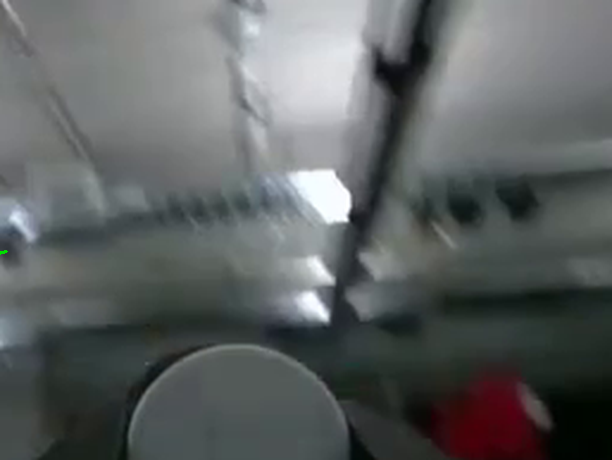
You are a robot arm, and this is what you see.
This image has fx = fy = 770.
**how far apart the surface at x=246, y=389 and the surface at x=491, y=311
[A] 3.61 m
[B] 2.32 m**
[A] 3.61 m

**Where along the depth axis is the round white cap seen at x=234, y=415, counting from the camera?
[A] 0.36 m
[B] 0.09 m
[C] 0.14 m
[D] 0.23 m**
[B] 0.09 m

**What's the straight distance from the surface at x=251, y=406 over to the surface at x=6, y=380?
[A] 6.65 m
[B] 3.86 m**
[B] 3.86 m

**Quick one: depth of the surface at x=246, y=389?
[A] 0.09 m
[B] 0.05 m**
[A] 0.09 m

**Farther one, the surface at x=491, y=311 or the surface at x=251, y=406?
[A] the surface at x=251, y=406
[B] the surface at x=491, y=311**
[B] the surface at x=491, y=311

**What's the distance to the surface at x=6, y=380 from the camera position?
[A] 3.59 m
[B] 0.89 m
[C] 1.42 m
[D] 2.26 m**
[A] 3.59 m

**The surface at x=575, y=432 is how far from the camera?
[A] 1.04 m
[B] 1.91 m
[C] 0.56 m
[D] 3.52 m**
[D] 3.52 m

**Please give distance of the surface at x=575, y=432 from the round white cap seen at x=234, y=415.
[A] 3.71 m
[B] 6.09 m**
[A] 3.71 m

